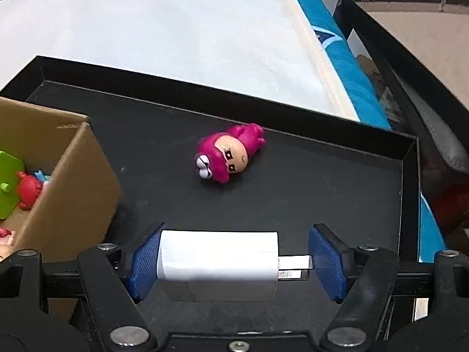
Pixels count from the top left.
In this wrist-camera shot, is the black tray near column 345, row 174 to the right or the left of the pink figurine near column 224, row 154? right
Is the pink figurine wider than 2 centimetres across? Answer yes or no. yes
